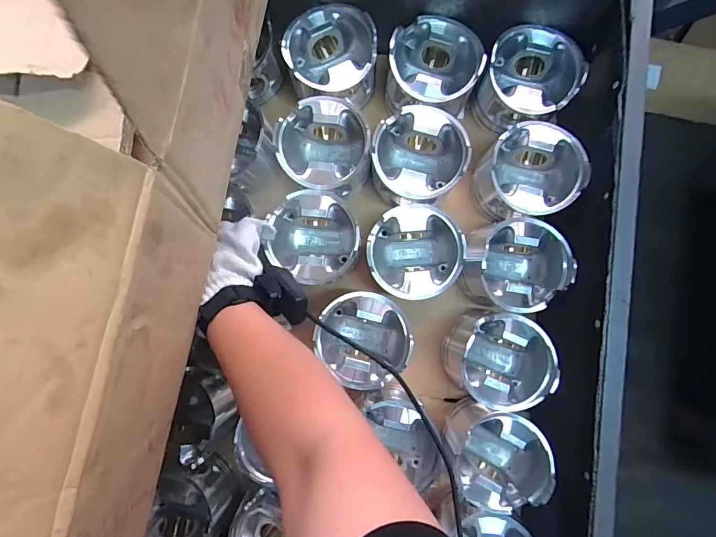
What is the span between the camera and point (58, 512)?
18.8cm

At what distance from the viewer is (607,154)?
17.30 inches

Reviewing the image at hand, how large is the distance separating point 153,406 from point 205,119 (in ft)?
0.683

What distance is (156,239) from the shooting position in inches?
9.08

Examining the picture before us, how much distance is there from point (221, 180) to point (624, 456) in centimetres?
162.7

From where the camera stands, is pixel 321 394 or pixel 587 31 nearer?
pixel 321 394

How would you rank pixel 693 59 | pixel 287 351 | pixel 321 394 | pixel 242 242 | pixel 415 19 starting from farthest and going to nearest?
pixel 693 59 → pixel 415 19 → pixel 242 242 → pixel 287 351 → pixel 321 394

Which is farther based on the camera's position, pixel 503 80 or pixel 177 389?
pixel 503 80

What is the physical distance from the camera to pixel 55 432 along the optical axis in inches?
7.21

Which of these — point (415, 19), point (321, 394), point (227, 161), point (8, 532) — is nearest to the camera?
point (8, 532)

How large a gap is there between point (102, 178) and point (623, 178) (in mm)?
442

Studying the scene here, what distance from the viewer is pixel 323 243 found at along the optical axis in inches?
21.43

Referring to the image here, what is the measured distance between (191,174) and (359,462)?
0.213 metres

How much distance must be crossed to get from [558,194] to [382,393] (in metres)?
0.332

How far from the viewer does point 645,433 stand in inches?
52.07

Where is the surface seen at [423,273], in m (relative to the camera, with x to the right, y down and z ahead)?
(0.078, 0.006, 0.495)

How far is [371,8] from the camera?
19.87 inches

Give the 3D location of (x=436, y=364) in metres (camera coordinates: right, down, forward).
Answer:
(0.108, 0.132, 0.571)

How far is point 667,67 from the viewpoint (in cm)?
108.1

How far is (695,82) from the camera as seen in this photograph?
40.71 inches

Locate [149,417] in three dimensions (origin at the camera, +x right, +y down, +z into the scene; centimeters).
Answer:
(-14.9, 10.6, 29.9)

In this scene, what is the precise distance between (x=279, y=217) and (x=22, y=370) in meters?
0.359

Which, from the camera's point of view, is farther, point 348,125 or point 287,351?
point 348,125
